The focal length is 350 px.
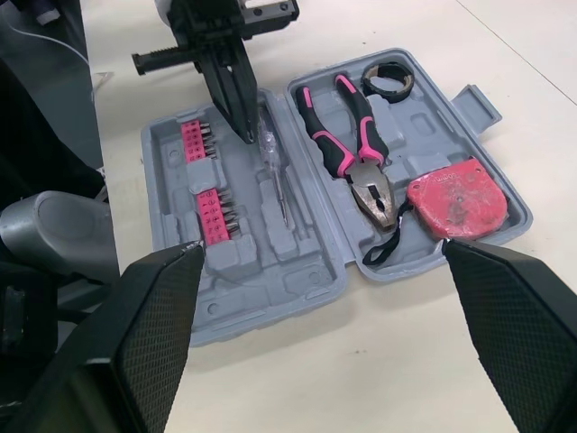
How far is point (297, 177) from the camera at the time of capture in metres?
0.26

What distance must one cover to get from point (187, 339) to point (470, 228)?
19.8 centimetres

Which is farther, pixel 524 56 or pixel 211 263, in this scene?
pixel 524 56

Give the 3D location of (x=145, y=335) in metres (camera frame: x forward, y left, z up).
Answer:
(0.064, 0.026, -0.021)

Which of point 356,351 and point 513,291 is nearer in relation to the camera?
point 513,291

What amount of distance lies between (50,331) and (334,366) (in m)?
0.25

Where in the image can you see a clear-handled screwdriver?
(275,172)

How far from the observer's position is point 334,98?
0.32 meters

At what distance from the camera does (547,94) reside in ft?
0.99

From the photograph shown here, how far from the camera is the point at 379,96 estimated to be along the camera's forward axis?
0.30 meters

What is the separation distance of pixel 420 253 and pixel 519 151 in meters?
0.13

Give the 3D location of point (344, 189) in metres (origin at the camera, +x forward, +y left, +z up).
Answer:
(0.258, -0.040, 0.020)

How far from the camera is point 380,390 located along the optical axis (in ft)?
0.67

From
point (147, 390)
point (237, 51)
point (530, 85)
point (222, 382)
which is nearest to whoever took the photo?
point (147, 390)

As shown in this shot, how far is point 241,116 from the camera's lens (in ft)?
0.82

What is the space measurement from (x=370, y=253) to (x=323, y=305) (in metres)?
0.05

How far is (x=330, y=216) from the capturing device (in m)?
0.25

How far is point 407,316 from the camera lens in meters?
0.22
